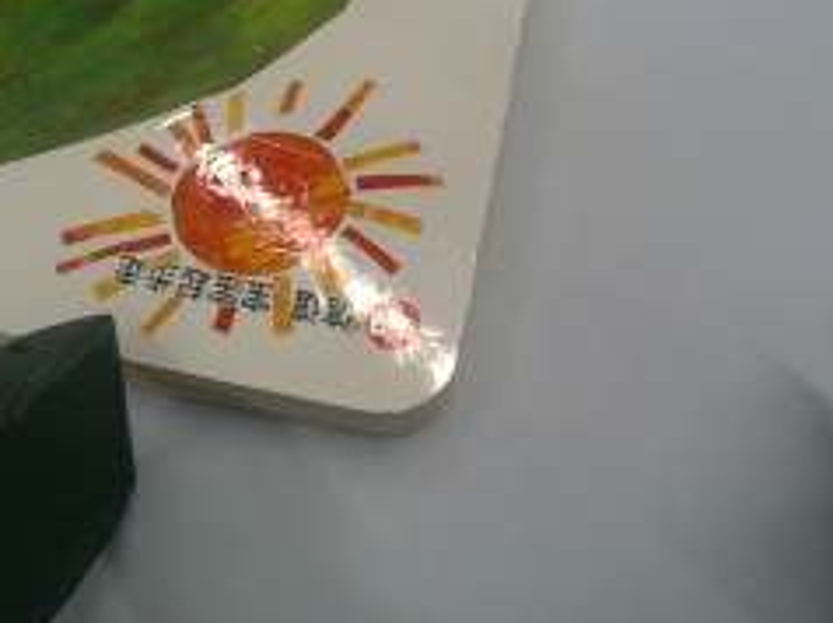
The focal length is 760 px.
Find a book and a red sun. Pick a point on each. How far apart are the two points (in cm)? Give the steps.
Book: pixel (120, 96), depth ≈ 11.8 cm
Red sun: pixel (260, 197), depth ≈ 10.8 cm
Gap in the image plane ≈ 3.0 cm
Depth gap = 11.8 - 10.8 = 1.0 cm
Total distance = sqrt(gap in the image plane^2 + depth gap^2) = sqrt(3.0^2 + 1.0^2) = 3.2 cm
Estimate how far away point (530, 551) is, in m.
0.093
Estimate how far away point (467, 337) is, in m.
0.105
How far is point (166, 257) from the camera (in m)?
0.104
